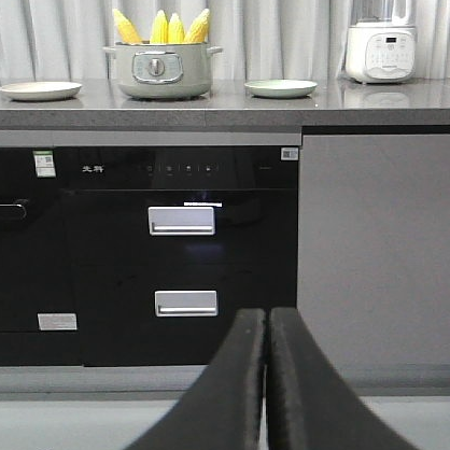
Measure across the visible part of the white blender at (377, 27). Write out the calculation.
Physical size ~ 19.4 cm
Endpoints: (349, 27), (415, 27)
Size in pixels = 415 - 349 = 66 px
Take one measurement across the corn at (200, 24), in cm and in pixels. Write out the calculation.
Physical size ~ 9.4 cm
Endpoints: (192, 42), (208, 10)
Size in pixels = sqrt((208 - 192)**2 + (42 - 10)**2) = 36 px
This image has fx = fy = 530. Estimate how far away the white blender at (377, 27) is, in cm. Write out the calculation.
Distance = focal length * physical size / size in pixels = 530 * 19.4 / 66 = 155.8 cm
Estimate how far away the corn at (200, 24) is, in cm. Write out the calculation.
Distance = focal length * physical size / size in pixels = 530 * 9.4 / 36 = 138.4 cm
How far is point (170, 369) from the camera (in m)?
1.519
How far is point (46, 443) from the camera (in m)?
1.389
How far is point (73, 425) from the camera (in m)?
1.443
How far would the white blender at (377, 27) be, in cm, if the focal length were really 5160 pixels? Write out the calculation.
Distance = focal length * physical size / size in pixels = 5160 * 19.4 / 66 = 1516.7 cm
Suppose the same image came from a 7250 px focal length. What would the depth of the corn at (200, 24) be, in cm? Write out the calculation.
Distance = focal length * physical size / size in pixels = 7250 * 9.4 / 36 = 1893.1 cm
